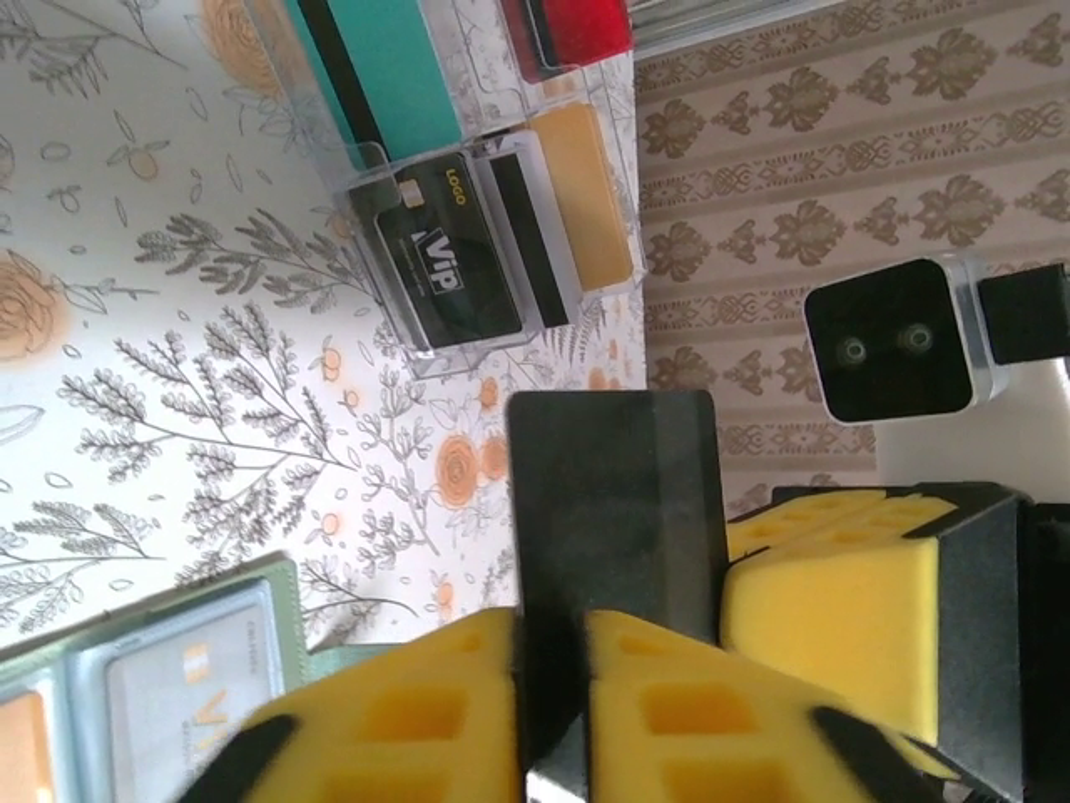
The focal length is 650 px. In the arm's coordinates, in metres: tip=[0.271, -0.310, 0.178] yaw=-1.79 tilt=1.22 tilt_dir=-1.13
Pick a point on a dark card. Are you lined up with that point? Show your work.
Dark card: at (612, 502)
Going straight down, the gripper lands at: (553, 641)
Error right in the picture ≈ 0.009 m
Error up in the picture ≈ 0.020 m
Picture right, in the arm's axes = (cos(yaw), sin(yaw)) = (cos(-1.79), sin(-1.79)) = (-0.217, -0.976)
Picture up, in the arm's axes = (-sin(yaw), cos(yaw)) = (0.976, -0.217)
Move = error right × picture right + error up × picture up = 0.009 × (-0.217, -0.976) + 0.020 × (0.976, -0.217) = (0.018, -0.013) m
Goal = tip + move = (0.271, -0.310) + (0.018, -0.013) = (0.289, -0.323) m
Length of the move = √(0.018² + (-0.013)²) = 0.022 m
Lined up (within 0.02 m)? 0.022 ≥ 0.02, so no
